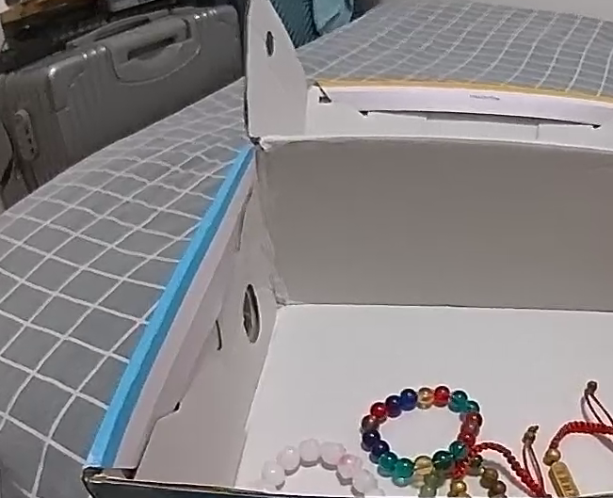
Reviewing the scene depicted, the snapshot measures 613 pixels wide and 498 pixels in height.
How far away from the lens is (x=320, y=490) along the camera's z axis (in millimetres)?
263

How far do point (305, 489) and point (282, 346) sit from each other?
107 millimetres

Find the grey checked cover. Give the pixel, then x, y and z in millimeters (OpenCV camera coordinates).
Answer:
[42,296], at (-214, 30, 432)

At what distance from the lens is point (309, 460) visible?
274 mm

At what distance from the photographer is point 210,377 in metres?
0.252

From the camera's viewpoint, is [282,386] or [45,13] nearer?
[282,386]

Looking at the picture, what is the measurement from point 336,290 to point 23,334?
23.6 cm

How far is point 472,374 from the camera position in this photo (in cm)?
31.9

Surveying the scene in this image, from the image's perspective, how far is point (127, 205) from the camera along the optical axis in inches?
21.74

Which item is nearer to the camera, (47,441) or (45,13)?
(47,441)

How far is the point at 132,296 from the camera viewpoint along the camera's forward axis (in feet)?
1.373

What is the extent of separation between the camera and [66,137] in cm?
78.0

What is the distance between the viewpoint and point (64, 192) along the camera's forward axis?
59.2 cm

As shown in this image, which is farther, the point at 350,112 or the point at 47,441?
the point at 350,112

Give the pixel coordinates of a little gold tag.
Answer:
[563, 478]

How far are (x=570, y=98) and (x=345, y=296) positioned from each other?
13.06 inches

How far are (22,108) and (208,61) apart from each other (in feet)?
1.138

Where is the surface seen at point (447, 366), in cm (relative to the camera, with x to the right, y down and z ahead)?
(8.2, 6.9, 32.7)

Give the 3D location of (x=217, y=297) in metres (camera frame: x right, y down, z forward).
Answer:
(-0.040, 0.021, 0.260)
